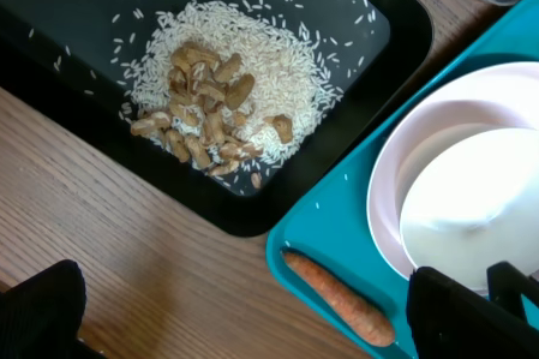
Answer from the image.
Tell me the horizontal and vertical moves to align the end effector with the carrot. Report lengths in millimeters. Roughly is fine. Leave out the unit. Positive means right and down.
=> (89, 189)
For the next grasp on the white bowl @ (498, 197), shift left or shift right?
=> right
Along the gripper's pointing direction, how far is the fingertip plane from the white bowl @ (498, 197), in millimeters? Roughly is fine. Leave out the unit.
=> 179
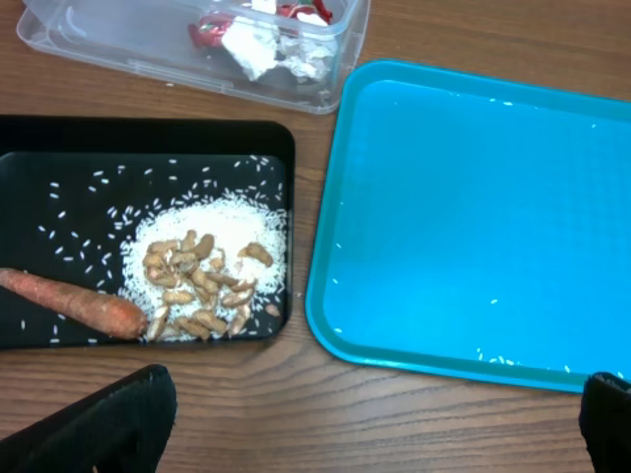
For the next grasp on the black tray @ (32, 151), shift left or shift right?
=> left
Along the gripper's pointing direction, how far is the fingertip plane from the carrot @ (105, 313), in millimeters? Roughly is fine. Leave out the unit.
=> 175
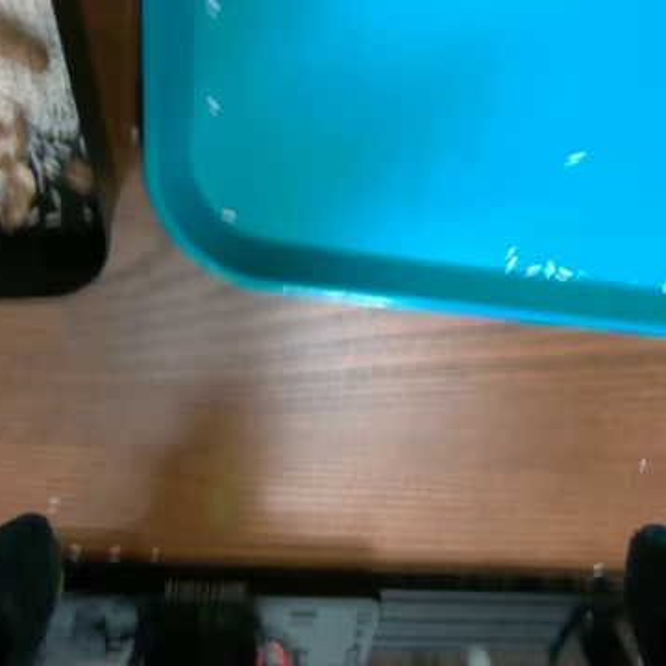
For the next grasp on the black tray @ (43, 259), shift left or shift right?
=> left
Along the gripper's pointing direction, how far is the fingertip plane from the black tray, in millimeters? Roughly is fine. Leave out the unit.
=> 149
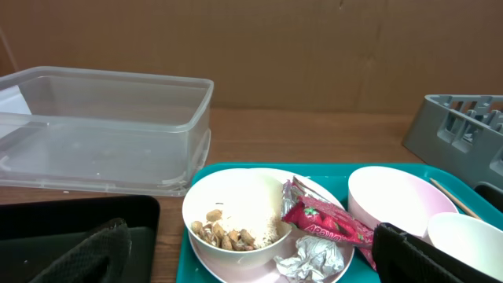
For the next grasp on the white bowl @ (460, 234), shift left or shift right?
=> right
Along the gripper's pointing direction, how far is the fingertip plane from the white bowl @ (460, 234), in millimeters? Roughly is fine. Leave out the unit.
=> 85
